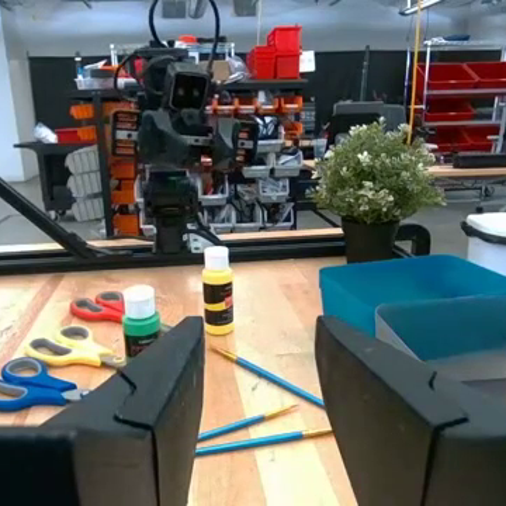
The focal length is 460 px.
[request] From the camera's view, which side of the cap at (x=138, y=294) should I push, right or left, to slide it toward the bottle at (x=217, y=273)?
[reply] left
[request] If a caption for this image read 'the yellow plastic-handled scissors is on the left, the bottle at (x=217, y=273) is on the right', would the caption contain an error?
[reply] no
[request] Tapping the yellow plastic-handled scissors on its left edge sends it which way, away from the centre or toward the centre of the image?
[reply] toward the centre
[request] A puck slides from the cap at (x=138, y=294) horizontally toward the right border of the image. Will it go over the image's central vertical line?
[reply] yes
